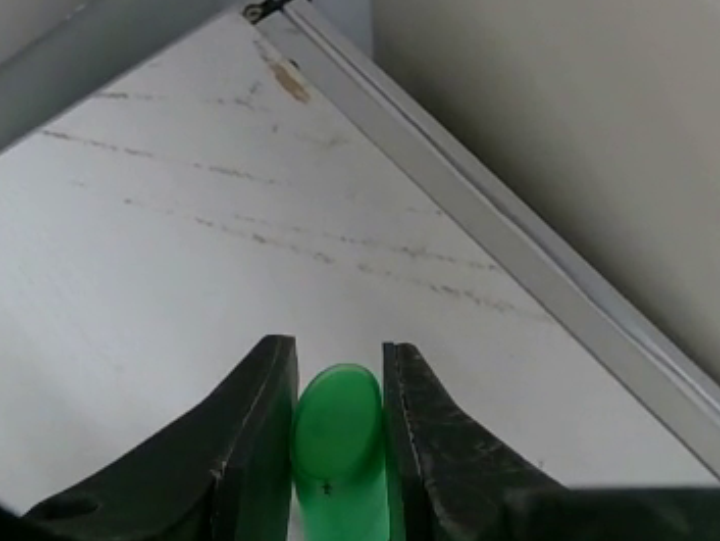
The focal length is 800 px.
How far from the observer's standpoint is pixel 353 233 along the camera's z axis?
410 millimetres

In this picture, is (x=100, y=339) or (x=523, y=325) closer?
(x=100, y=339)

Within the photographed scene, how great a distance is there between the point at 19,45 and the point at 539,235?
32.0cm

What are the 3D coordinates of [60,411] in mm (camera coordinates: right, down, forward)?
(-133, 62, 355)

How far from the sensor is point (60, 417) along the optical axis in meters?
0.35

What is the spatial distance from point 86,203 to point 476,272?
0.20 meters

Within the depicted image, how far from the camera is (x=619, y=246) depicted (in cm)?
42.7

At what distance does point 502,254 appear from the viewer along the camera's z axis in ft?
1.41

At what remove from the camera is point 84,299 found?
37.6 centimetres

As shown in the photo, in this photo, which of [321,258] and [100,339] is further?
[321,258]

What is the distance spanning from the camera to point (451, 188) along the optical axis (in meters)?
0.44

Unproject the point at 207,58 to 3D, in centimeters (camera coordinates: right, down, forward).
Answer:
(-8.4, -11.6, 43.6)

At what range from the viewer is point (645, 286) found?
16.90 inches

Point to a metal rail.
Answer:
[529, 248]

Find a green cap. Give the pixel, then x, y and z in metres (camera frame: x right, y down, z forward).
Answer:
[339,472], at (-0.003, 0.026, 0.103)

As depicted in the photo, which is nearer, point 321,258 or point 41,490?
point 41,490

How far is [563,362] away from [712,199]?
10.7 cm

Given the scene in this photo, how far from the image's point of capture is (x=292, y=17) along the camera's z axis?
47.4 centimetres

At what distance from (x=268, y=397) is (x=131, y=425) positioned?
26.7cm
